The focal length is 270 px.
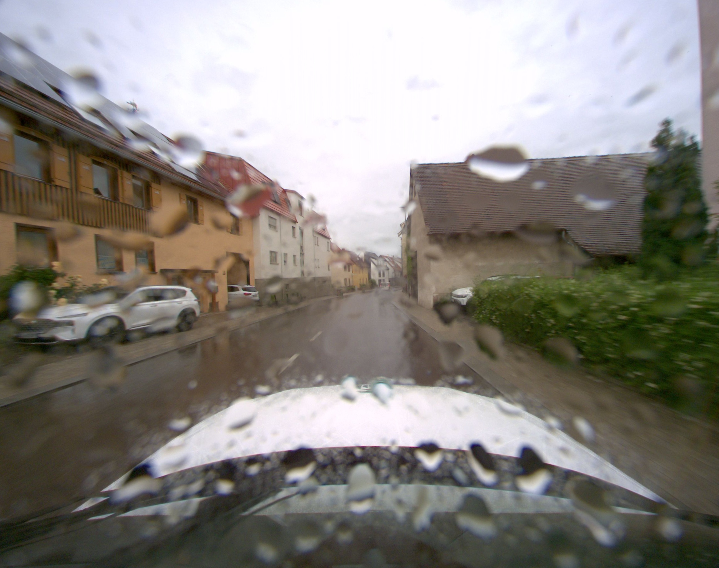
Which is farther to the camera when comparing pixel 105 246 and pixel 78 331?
pixel 105 246

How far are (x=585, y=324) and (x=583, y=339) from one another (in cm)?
28

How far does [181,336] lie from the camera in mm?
8968

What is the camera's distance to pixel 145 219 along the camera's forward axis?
11.6 metres

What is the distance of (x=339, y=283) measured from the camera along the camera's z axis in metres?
50.9

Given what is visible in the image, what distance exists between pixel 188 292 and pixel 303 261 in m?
20.4

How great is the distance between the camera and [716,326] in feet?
8.25

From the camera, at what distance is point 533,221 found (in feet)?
46.4

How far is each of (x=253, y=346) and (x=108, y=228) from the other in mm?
12394

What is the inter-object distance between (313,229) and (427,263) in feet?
69.3

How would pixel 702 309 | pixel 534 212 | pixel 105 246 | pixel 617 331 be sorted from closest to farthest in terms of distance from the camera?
pixel 702 309 < pixel 617 331 < pixel 105 246 < pixel 534 212

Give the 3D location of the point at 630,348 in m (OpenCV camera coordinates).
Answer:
(3.40, 0.83, 3.43)

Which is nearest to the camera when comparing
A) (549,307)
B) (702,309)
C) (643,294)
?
(702,309)

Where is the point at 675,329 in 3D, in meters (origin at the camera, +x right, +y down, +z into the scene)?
(3.24, 0.49, 2.81)

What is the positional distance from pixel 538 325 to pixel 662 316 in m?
2.42

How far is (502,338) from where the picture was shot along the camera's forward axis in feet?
22.1

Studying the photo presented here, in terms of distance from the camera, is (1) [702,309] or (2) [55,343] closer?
(1) [702,309]

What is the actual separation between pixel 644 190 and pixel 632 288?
2.91 meters

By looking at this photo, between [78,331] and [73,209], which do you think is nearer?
[78,331]

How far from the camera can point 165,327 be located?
8894mm

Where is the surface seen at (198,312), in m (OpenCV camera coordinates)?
(-6.49, 1.15, 10.51)

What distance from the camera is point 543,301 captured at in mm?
4984

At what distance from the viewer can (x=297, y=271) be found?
91.8ft
